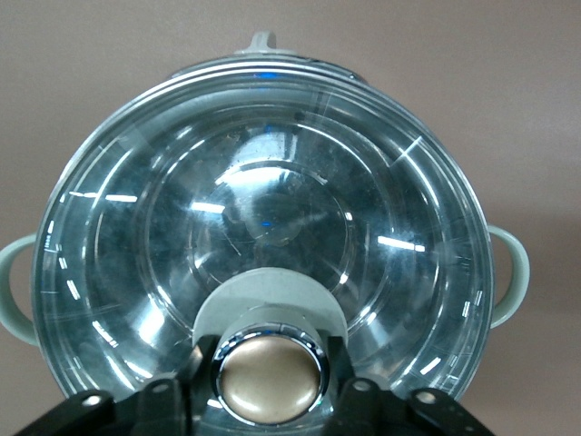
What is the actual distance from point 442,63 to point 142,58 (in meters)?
0.248

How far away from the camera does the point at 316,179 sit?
0.191 m

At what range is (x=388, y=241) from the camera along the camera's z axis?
19.5 cm

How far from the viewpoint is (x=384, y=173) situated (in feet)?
0.600

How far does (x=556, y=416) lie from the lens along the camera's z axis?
1.275 ft

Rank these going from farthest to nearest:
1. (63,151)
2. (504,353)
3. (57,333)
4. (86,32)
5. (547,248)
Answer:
1. (504,353)
2. (547,248)
3. (63,151)
4. (86,32)
5. (57,333)

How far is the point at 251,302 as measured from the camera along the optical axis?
5.95 inches

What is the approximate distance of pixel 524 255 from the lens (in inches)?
8.45

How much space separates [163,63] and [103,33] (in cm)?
5.0

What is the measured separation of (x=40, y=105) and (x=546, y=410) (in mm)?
580

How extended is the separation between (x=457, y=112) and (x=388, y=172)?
0.558 ft

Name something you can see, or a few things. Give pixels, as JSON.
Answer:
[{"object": "glass lid", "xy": [262, 228]}]

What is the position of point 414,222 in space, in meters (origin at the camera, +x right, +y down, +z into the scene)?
(0.065, 0.000, 0.188)

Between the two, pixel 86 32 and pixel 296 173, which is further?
pixel 86 32

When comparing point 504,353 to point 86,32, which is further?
point 504,353

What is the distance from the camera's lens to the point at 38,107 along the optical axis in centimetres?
28.5

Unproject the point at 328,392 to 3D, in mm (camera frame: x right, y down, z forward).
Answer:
(14, 70, 143)

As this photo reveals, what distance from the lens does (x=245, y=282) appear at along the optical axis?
0.153 meters
